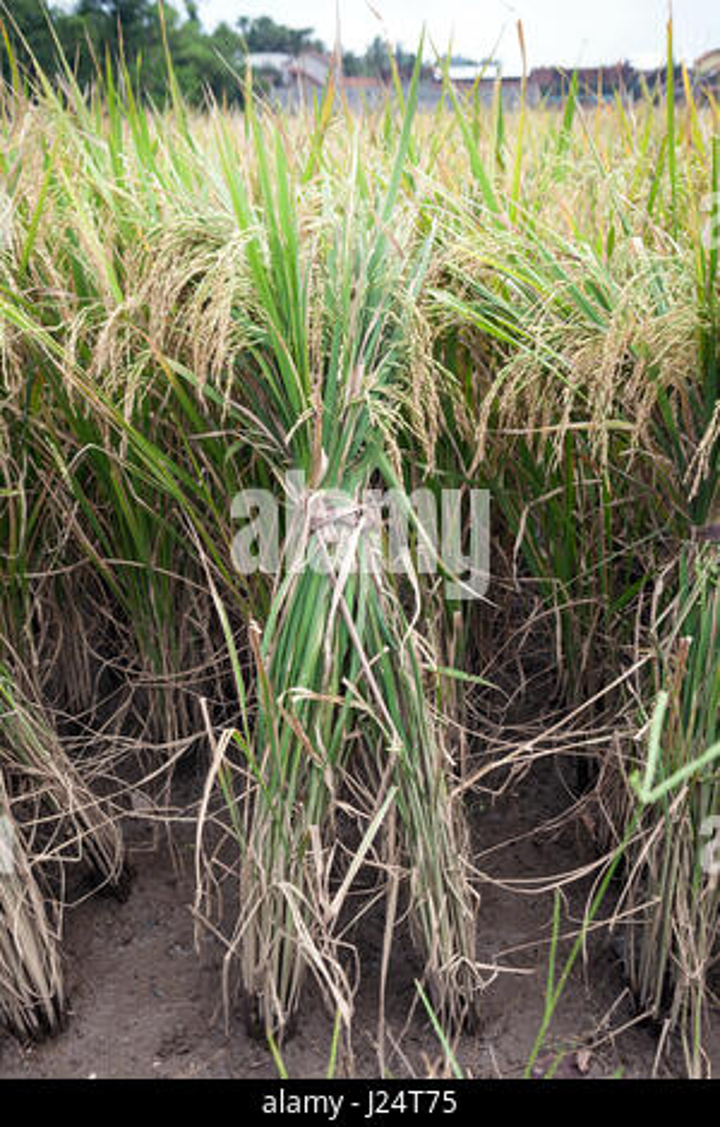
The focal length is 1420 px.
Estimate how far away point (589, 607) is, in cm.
175.5
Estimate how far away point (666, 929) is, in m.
1.534
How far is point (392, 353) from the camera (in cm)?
156.8
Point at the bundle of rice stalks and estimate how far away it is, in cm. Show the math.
Location: (339, 612)
Opposite edges: (282, 145), (346, 1022)
Size in pixels = √((346 - 282)² + (1022 - 145)²) = 879 px
Physical size ≈ 95.0 cm
Depth = focal length × physical size / size in pixels = 1420 × 95.0 / 879 = 153.5 cm
